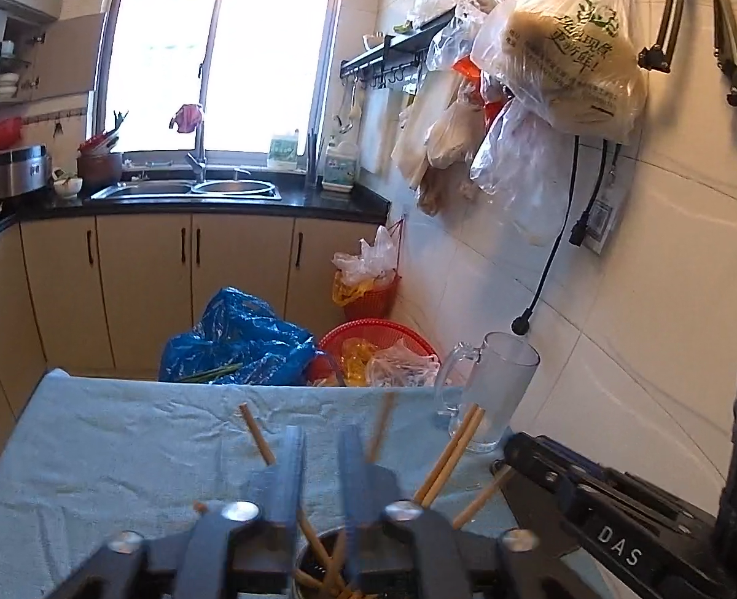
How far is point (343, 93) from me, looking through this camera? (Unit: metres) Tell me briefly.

About 1.58 m from the camera.

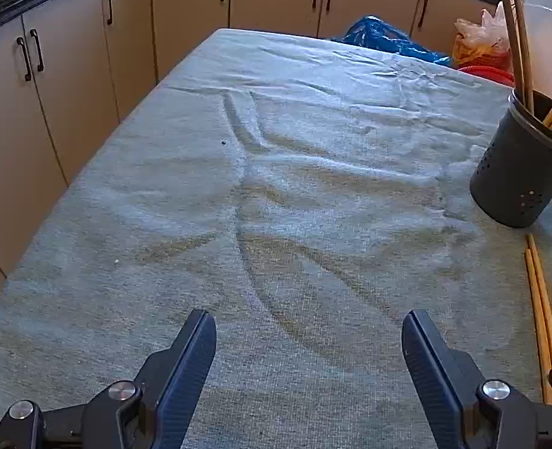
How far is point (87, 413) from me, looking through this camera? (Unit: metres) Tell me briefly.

About 0.07 m from the camera.

